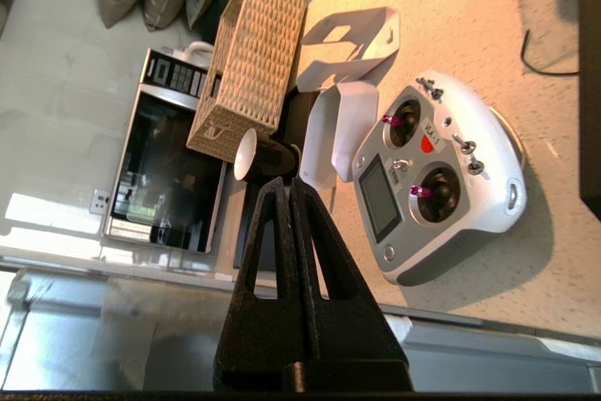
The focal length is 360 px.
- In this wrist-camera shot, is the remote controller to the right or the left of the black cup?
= right
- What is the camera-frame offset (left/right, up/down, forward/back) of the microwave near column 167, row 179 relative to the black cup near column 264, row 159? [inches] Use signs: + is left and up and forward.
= +10.0, -0.4, +14.7
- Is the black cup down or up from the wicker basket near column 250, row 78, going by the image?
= down
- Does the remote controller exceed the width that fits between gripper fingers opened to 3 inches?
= yep
